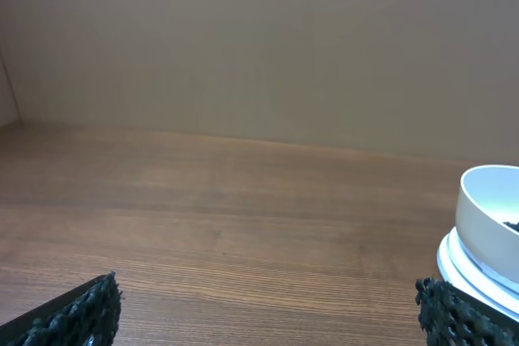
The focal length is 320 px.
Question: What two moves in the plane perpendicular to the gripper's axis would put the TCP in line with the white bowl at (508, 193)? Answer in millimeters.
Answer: right by 259 and down by 100

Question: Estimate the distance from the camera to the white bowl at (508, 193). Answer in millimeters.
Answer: 359

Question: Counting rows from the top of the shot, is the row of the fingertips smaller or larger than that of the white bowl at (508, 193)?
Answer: larger

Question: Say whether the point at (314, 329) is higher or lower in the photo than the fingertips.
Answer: lower

